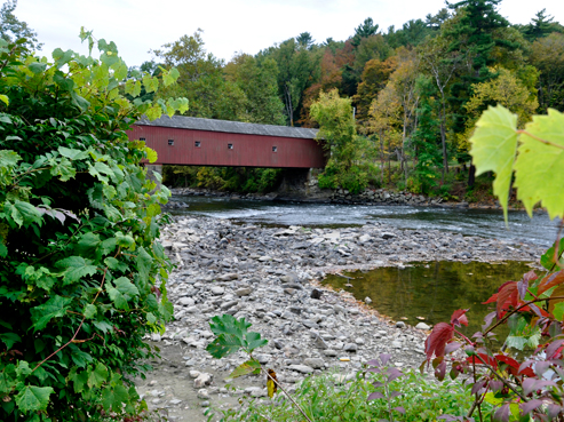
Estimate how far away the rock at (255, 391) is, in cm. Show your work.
Edge pixels: (244, 391), (266, 392)
Real span ≈ 16.6 cm
Span in the image = √((266 - 244)² + (392 - 391)²) = 22 px
Focal length ≈ 420 px
Depth = focal length · real span / span in the image = 420 · 16.6 / 22 = 316.9 cm
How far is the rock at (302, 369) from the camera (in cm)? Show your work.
Edge pixels: (289, 365), (313, 372)
Real span ≈ 22.3 cm
Span in the image = √((313 - 289)² + (372 - 365)²) = 25 px
Depth = focal length · real span / span in the image = 420 · 22.3 / 25 = 374.6 cm
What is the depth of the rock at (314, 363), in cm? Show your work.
Edge pixels: (303, 362), (324, 362)
Real span ≈ 19.4 cm
Span in the image = 324 - 303 = 21 px
Depth = focal length · real span / span in the image = 420 · 19.4 / 21 = 388.0 cm
